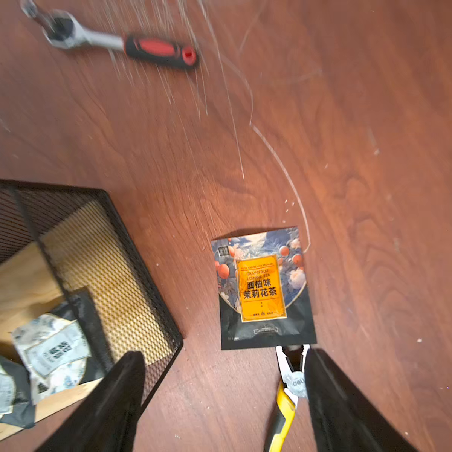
* **the orange label at (261, 288) → the red-handled ratchet wrench at (119, 40) length:** 24 cm.
* **true width of the orange label:** 4 cm.
